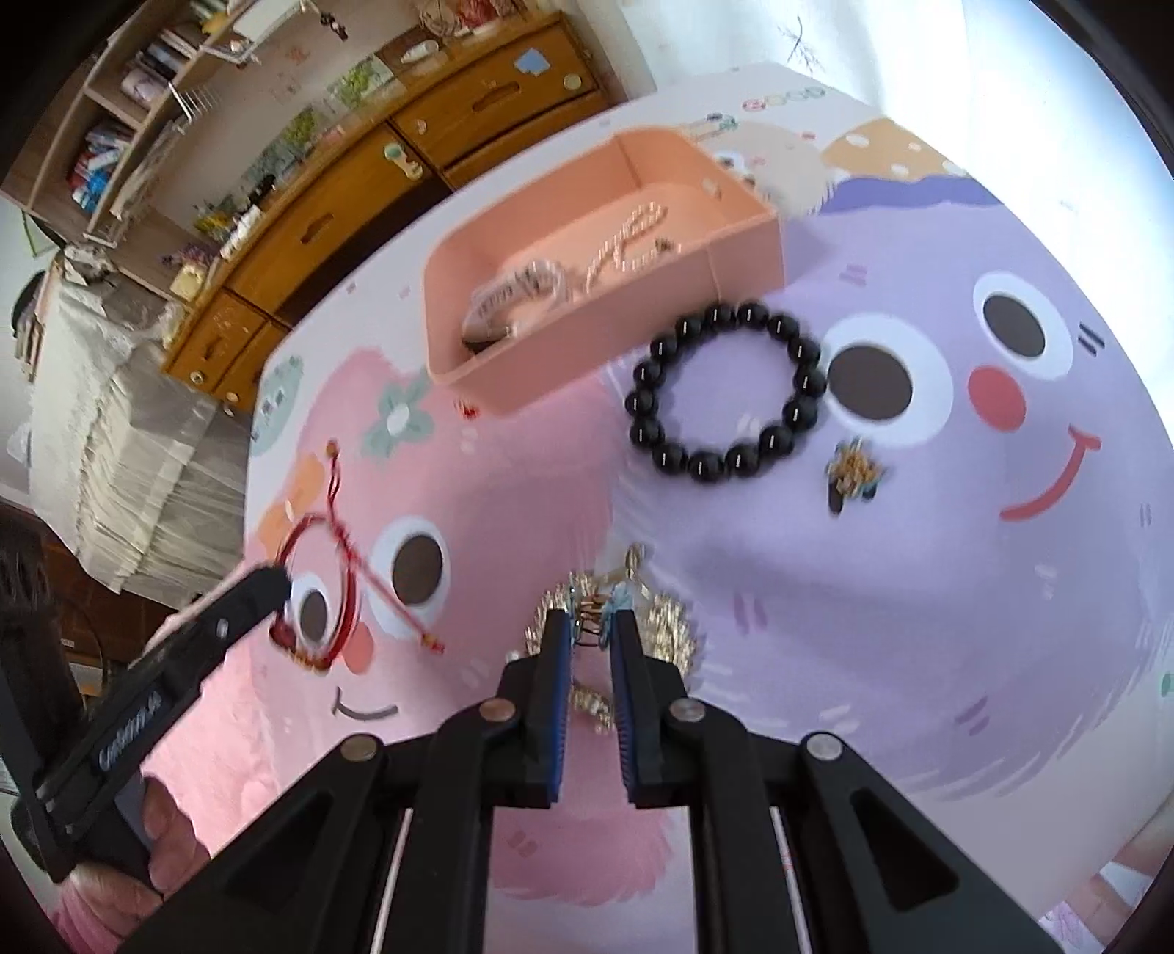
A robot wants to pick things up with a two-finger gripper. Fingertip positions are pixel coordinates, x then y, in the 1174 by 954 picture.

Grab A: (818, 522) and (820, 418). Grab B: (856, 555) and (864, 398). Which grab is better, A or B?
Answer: B

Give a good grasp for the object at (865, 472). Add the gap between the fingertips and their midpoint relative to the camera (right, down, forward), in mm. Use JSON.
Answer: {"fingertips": [[851, 525], [853, 420]], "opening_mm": 44, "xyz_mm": [104, -14, 154]}

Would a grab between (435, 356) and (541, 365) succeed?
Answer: No

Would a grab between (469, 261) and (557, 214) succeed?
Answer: No

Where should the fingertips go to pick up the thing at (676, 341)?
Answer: [[688, 227], [768, 191]]

